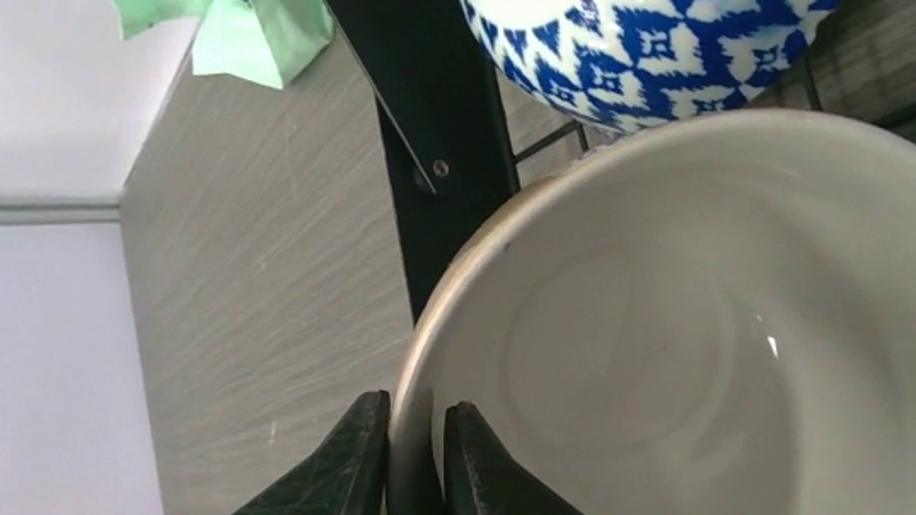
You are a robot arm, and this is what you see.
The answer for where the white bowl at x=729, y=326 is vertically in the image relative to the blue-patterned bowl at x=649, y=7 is down.
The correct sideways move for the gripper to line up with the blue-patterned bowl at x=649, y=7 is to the right.
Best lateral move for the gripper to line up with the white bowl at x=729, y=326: right.
